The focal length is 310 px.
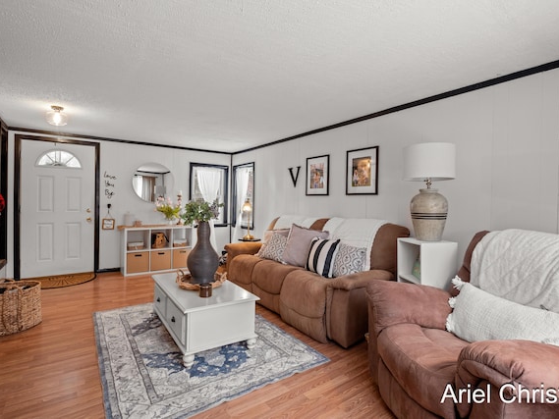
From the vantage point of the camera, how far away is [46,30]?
184cm

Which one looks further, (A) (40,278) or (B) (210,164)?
(B) (210,164)

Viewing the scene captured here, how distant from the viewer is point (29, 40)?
195 cm

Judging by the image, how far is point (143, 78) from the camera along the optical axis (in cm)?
255

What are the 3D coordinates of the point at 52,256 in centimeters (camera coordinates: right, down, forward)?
(-346, 72, 475)

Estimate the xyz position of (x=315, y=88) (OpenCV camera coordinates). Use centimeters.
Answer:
(32, -106, 272)

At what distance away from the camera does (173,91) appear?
9.34ft

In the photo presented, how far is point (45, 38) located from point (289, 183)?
11.1 feet

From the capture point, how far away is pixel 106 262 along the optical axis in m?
5.15

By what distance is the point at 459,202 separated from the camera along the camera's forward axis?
8.90 feet

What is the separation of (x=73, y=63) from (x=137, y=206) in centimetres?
341

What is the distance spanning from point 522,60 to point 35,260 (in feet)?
20.0

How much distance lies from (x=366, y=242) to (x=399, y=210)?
0.49 metres

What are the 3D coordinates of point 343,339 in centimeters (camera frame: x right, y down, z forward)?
(52, 106, 255)

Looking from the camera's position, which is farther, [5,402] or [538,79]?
[538,79]

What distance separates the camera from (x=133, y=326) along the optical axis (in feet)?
9.60

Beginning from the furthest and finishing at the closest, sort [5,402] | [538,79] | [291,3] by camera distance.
[538,79] > [5,402] > [291,3]

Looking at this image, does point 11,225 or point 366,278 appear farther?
point 11,225

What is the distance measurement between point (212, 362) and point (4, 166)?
4.22m

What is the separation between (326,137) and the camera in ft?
13.5

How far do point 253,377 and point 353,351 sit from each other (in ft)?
2.92

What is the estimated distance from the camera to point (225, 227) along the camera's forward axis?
6.38 m

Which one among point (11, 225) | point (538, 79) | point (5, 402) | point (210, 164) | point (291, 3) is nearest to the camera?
point (291, 3)
